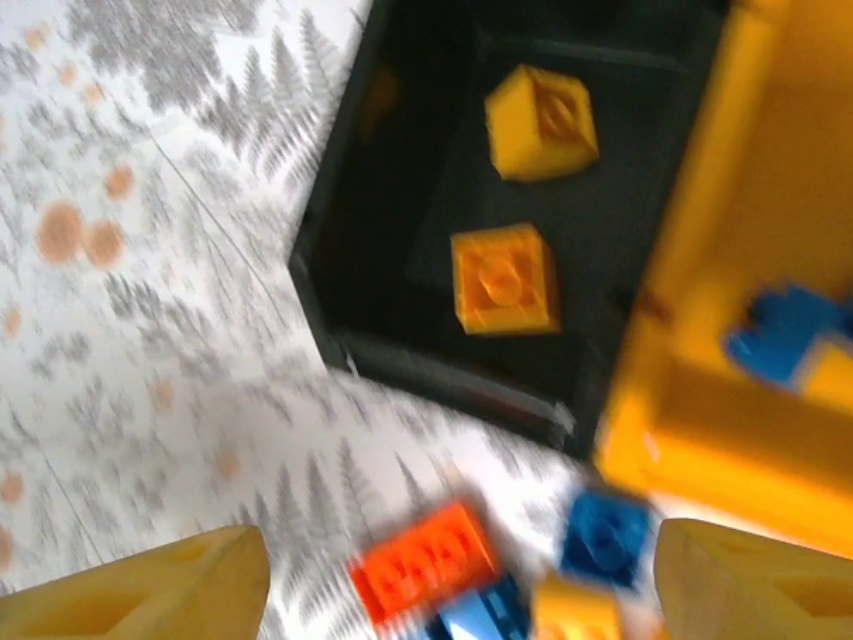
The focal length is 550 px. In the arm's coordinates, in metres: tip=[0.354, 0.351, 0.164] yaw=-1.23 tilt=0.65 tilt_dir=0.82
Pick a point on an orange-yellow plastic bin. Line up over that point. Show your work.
Orange-yellow plastic bin: pixel (787, 196)
Spot straight below the gripper: (575, 464)
Offset right in the image ≈ 0.087 m
Offset up in the image ≈ 0.103 m
Image right, in the arm's axes = (cos(yaw), sin(yaw)) = (cos(-1.23), sin(-1.23)) = (0.334, -0.942)
Image up, in the arm's axes = (-sin(yaw), cos(yaw)) = (0.942, 0.334)
Move = offset right · image right + offset up · image up = 0.087 · (0.334, -0.942) + 0.103 · (0.942, 0.334) = (0.126, -0.048) m
New position = tip + move = (0.354, 0.351) + (0.126, -0.048) = (0.480, 0.303) m
Length of the move = √(0.126² + (-0.048)²) = 0.135 m
Lined up before moving (within 0.02 m)? 0.135 ≥ 0.02, so no
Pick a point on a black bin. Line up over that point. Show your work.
Black bin: pixel (409, 179)
Spot straight below the gripper: (575, 464)
Offset right in the image ≈ -0.061 m
Offset up in the image ≈ 0.122 m
Image right, in the arm's axes = (cos(yaw), sin(yaw)) = (cos(-1.23), sin(-1.23)) = (0.334, -0.942)
Image up, in the arm's axes = (-sin(yaw), cos(yaw)) = (0.942, 0.334)
Move = offset right · image right + offset up · image up = -0.061 · (0.334, -0.942) + 0.122 · (0.942, 0.334) = (0.095, 0.098) m
New position = tip + move = (0.354, 0.351) + (0.095, 0.098) = (0.449, 0.449) m
Length of the move = √(0.095² + 0.098²) = 0.136 m
Lined up before moving (within 0.02 m)? 0.136 ≥ 0.02, so no
